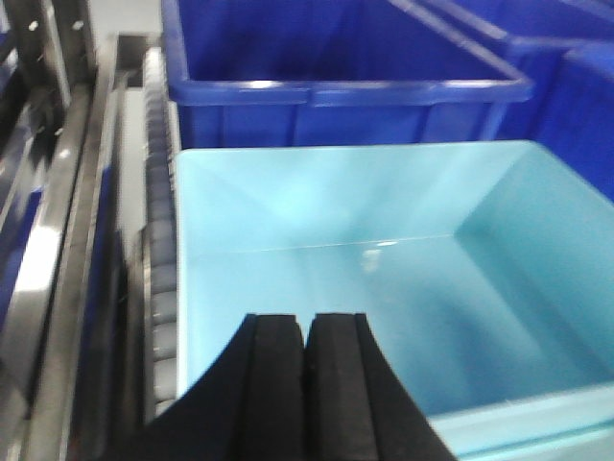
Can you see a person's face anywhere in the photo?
No, there's no face in view.
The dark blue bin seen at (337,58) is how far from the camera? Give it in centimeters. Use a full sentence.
The estimated depth of the dark blue bin seen at (337,58) from the camera is 83.5 centimetres.
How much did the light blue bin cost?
I can't tell what it cost from a photo.
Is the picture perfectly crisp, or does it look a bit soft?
It looks a bit soft and blurry, without much fine detail.
